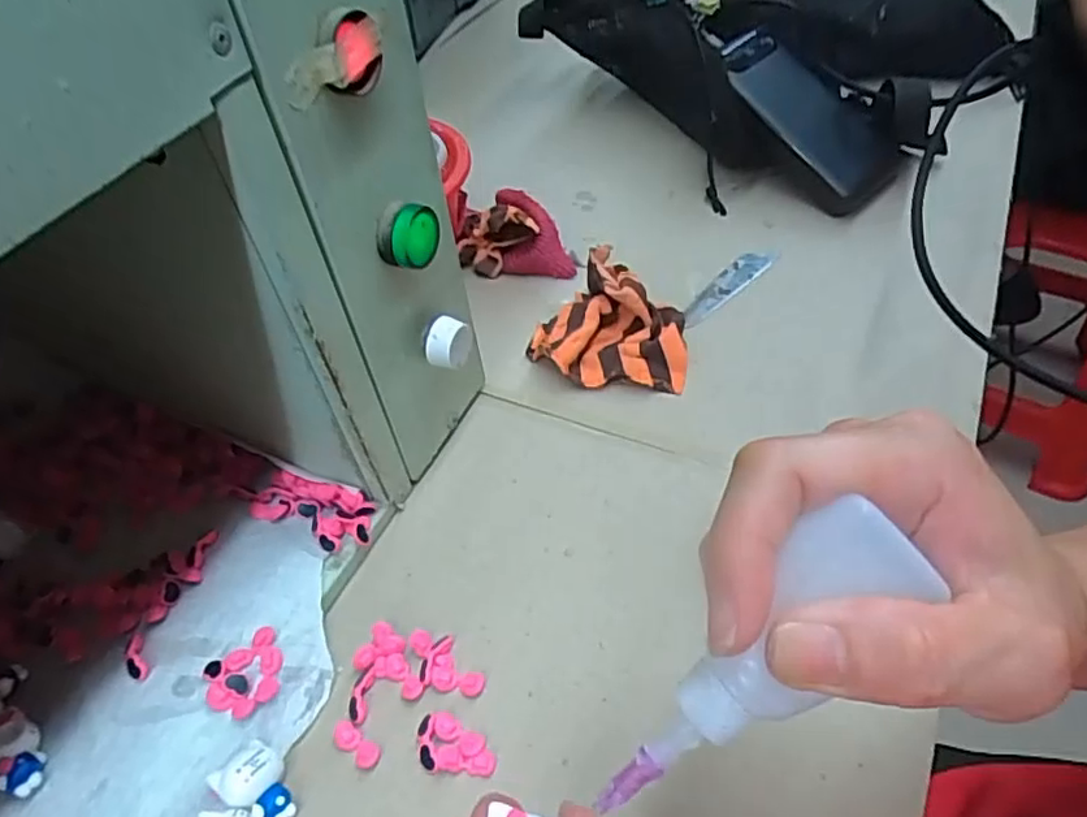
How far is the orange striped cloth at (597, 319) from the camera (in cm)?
47.3
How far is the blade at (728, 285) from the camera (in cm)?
51.3
